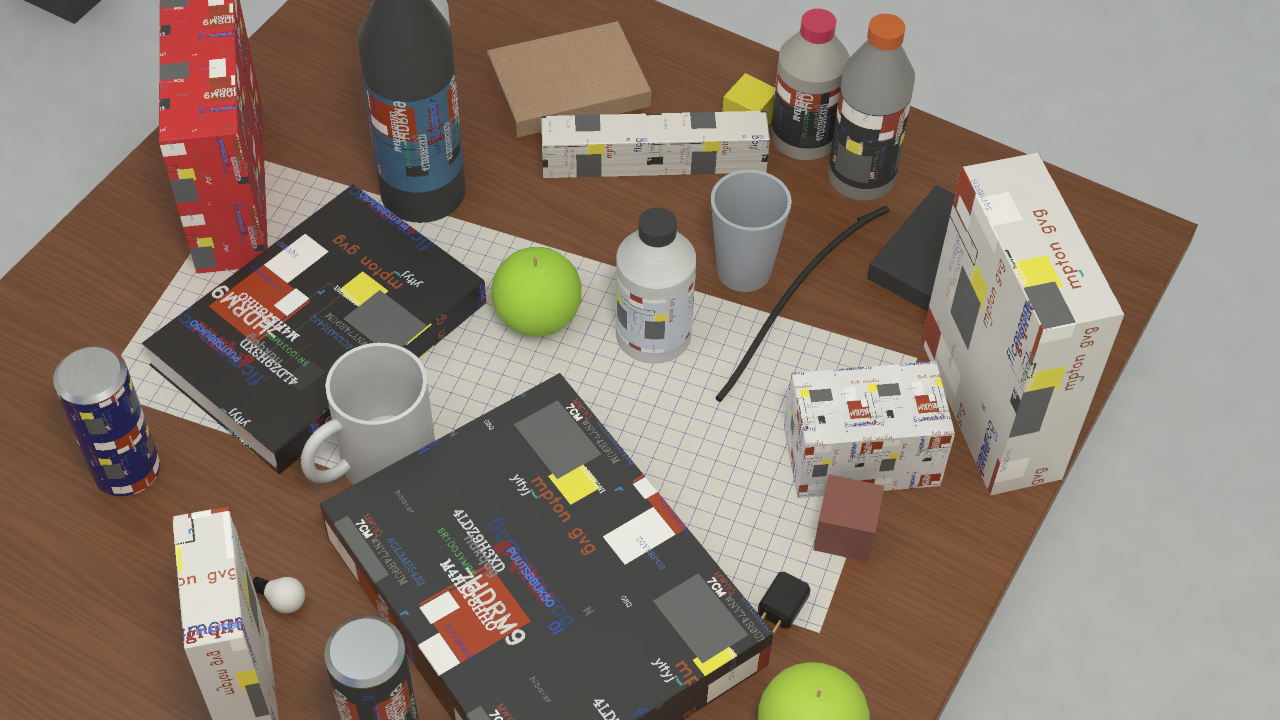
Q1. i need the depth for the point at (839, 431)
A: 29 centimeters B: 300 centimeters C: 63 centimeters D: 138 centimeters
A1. D

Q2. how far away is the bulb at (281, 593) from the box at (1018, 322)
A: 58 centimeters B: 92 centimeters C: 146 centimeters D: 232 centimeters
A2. A

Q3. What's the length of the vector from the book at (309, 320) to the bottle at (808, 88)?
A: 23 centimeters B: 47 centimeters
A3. B

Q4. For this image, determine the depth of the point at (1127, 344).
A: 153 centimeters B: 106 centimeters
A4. A

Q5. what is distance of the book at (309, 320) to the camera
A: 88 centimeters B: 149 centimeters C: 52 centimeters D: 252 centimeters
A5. B

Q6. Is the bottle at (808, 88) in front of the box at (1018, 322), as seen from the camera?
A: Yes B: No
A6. B

